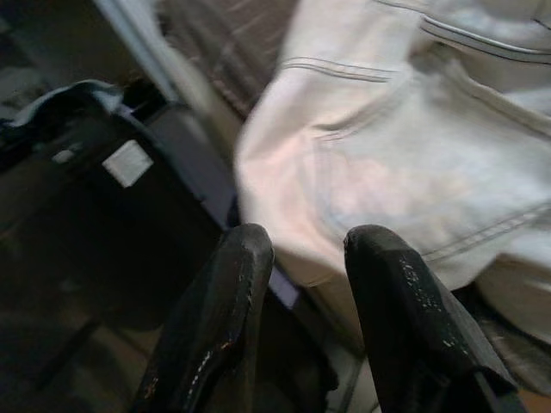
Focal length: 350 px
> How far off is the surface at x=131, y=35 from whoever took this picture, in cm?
It's about 53.2 cm away.
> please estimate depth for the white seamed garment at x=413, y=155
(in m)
Looks like 0.238 m.
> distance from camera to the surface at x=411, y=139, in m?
About 0.244 m.
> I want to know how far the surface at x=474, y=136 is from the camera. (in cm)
22.0 cm.
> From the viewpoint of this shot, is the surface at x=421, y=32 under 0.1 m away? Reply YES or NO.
NO
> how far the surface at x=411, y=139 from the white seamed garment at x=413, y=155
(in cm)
Somewhere around 1.3 cm.
